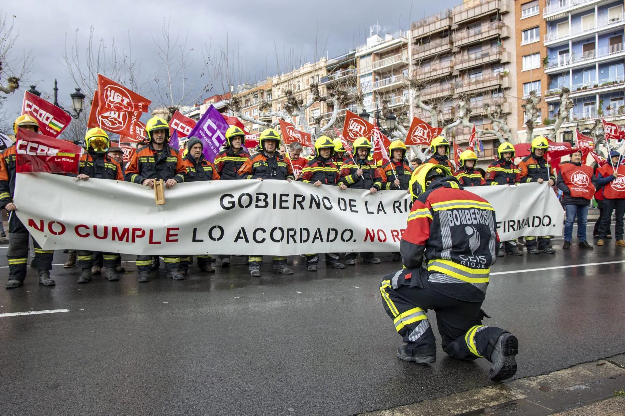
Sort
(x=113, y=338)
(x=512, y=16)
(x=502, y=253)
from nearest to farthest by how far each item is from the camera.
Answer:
(x=113, y=338), (x=502, y=253), (x=512, y=16)

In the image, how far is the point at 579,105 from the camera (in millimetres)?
42281

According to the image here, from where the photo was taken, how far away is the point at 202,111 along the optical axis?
7731 centimetres

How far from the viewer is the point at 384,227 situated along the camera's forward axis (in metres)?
8.83

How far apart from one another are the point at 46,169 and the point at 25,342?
321 cm

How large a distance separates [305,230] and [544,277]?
382 cm

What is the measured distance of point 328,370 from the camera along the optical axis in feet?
11.6

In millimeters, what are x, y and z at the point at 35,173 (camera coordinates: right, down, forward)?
(-3748, -469, 6375)

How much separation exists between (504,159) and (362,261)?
4.14m

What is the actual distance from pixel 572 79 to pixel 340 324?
46.2 meters

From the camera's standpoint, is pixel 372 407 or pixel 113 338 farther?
pixel 113 338

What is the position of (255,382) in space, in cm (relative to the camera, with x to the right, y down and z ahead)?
(-40, 122, 330)

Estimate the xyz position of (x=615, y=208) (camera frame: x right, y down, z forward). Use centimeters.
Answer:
(725, 0, 1127)

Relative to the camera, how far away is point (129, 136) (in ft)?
31.0

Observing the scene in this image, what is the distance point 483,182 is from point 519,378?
751 cm

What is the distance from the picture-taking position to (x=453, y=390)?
327cm

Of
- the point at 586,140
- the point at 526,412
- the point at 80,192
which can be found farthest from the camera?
the point at 586,140

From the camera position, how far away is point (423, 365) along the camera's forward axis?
12.1 ft

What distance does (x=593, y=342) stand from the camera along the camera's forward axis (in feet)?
13.9

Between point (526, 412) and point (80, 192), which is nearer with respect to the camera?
point (526, 412)

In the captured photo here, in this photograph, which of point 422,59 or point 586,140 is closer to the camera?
point 586,140

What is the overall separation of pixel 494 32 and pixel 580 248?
133 feet

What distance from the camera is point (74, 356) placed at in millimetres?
3744
